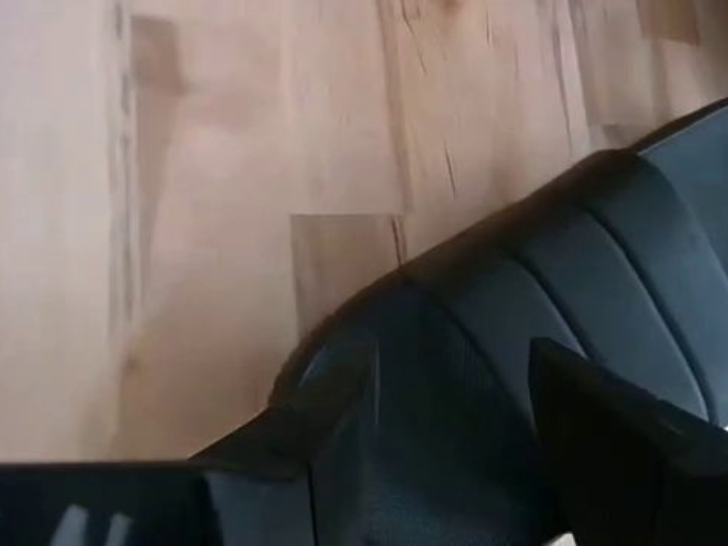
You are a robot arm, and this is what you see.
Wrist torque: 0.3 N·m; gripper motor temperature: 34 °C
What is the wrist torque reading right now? 0.3 N·m
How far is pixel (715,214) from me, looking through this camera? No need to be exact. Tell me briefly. Somewhere near 18 cm.
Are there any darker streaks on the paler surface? Yes, it has some darker streaks.
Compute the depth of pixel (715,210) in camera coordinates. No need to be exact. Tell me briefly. Roughly 18 cm from the viewpoint.
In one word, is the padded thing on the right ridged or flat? Ridged
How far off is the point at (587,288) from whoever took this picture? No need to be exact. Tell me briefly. About 12 cm from the camera.
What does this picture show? A black, leather-like padded item with stitched lines is seen against a pale wooden surface, with dark gripper parts along the bottom edge.
